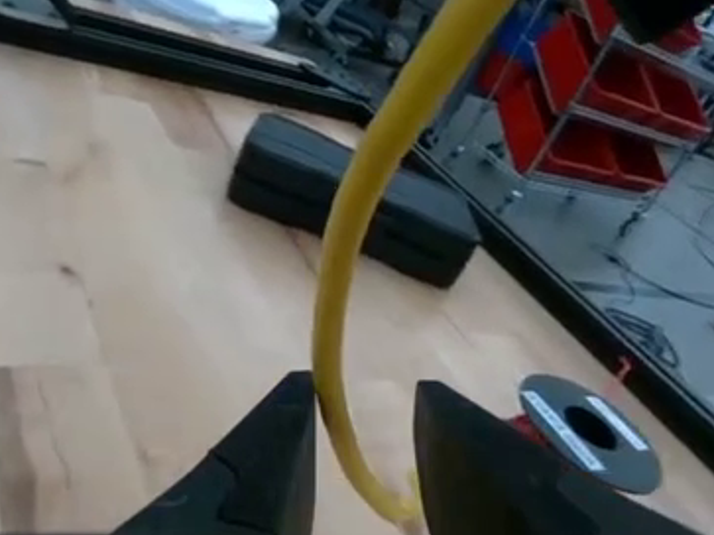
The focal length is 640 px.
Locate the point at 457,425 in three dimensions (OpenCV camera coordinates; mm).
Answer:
(13, 21, 86)

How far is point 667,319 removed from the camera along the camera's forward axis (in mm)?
2896

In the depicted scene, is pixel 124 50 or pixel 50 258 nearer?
pixel 50 258

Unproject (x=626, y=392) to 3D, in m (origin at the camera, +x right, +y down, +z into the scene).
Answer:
(0.165, 0.078, 0.403)

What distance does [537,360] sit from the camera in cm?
38.6

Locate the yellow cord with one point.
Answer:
[351, 227]

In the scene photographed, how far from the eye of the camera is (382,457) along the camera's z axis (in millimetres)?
258

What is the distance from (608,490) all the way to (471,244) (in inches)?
13.13

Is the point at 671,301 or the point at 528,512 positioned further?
the point at 671,301

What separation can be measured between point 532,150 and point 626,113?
469 millimetres

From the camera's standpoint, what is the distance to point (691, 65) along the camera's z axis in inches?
126.01

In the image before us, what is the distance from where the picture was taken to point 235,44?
2.182ft

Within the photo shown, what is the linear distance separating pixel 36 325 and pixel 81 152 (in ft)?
0.512

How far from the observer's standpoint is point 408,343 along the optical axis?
1.116 ft

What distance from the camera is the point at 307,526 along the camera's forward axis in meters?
0.088

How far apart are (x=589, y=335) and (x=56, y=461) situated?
344 mm

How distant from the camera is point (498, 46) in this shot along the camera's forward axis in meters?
3.327

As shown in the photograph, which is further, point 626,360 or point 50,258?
point 626,360
